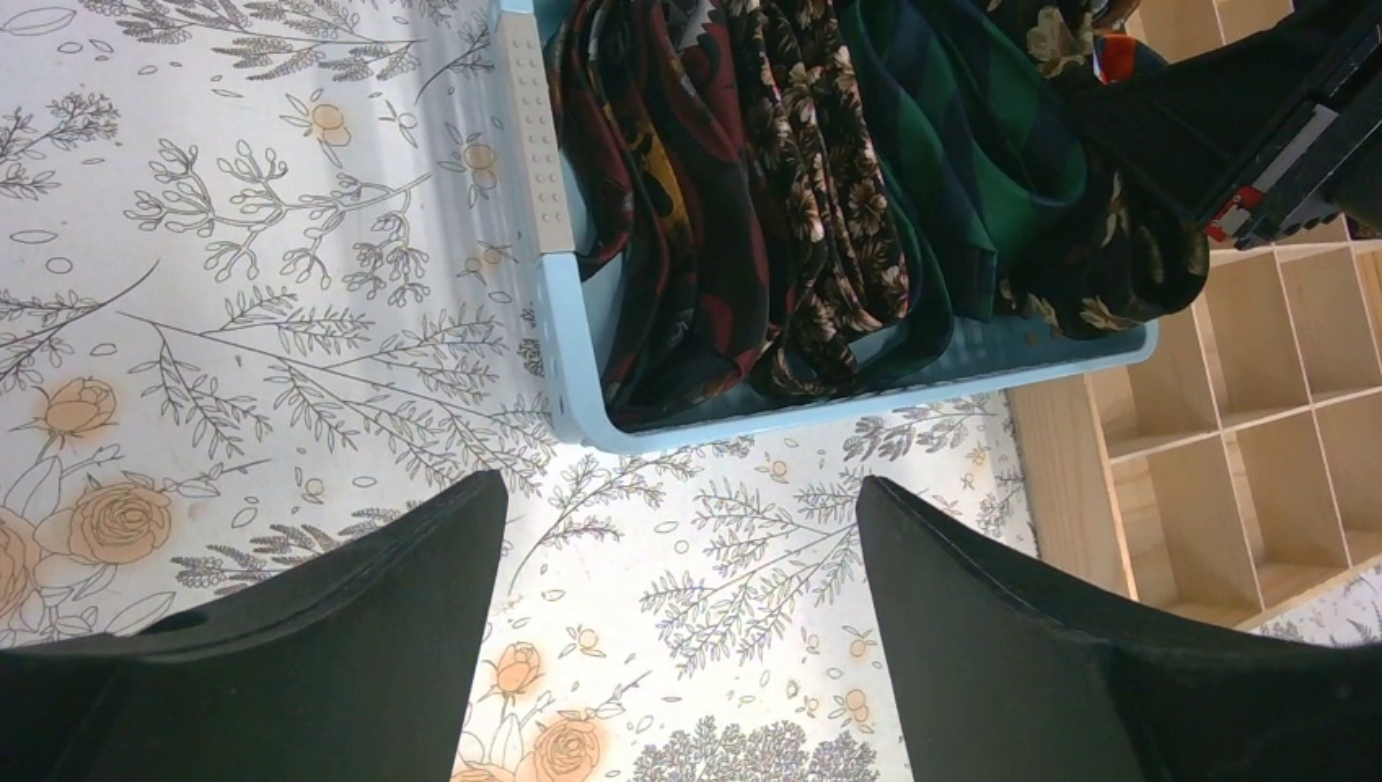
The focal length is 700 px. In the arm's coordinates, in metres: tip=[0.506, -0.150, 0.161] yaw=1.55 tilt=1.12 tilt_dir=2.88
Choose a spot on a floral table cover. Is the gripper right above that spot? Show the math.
Floral table cover: at (271, 362)
Where the gripper would land: (525, 510)
Error right in the picture ≈ -0.094 m
Error up in the picture ≈ 0.051 m
Picture right, in the arm's axes = (cos(yaw), sin(yaw)) = (cos(1.55), sin(1.55)) = (0.021, 1.000)
Picture up, in the arm's axes = (-sin(yaw), cos(yaw)) = (-1.000, 0.021)
Move = error right × picture right + error up × picture up = -0.094 × (0.021, 1.000) + 0.051 × (-1.000, 0.021) = (-0.053, -0.093) m
Target = tip + move = (0.506, -0.150) + (-0.053, -0.093) = (0.453, -0.243) m
Distance to move = √((-0.053)² + (-0.093)²) = 0.107 m
Lined up (within 0.02 m)? 0.107 ≥ 0.02, so no
